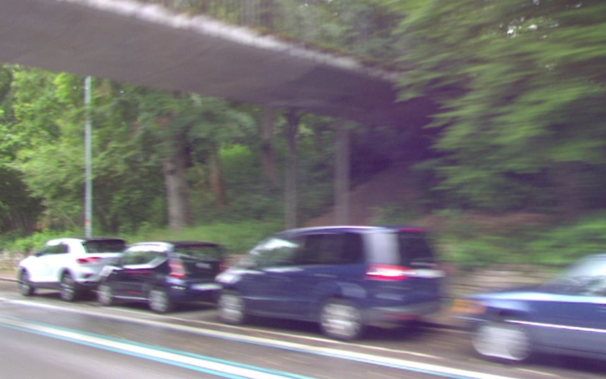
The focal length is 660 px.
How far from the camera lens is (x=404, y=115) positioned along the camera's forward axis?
756 inches

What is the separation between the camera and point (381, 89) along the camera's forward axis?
1660 centimetres

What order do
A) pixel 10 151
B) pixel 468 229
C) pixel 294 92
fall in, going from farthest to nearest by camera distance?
pixel 10 151
pixel 294 92
pixel 468 229

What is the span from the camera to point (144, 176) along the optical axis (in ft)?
93.3

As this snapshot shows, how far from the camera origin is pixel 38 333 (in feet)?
38.5

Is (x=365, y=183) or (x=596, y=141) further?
(x=365, y=183)

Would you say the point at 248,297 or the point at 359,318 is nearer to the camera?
the point at 359,318

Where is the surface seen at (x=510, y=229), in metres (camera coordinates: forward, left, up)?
(14.67, -4.76, -0.89)

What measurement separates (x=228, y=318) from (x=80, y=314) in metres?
4.38

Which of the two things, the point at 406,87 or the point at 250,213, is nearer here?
the point at 406,87

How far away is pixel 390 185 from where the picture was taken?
2112 centimetres

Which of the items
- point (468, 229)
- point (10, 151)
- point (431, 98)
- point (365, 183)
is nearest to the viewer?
point (468, 229)

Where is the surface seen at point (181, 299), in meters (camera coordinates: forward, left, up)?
(13.95, 2.38, -2.17)

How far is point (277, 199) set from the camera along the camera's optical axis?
2267 centimetres

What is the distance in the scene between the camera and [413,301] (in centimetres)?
962

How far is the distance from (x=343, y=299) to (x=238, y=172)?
2158 cm

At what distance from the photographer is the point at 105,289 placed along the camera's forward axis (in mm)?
15925

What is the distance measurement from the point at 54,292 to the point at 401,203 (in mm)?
9207

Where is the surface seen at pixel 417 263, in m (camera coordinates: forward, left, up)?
(9.70, -1.71, -1.07)

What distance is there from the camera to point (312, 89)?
16.1 meters

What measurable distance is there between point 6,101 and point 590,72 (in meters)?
32.3

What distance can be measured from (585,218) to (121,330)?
9.06m

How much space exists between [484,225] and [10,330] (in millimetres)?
9774
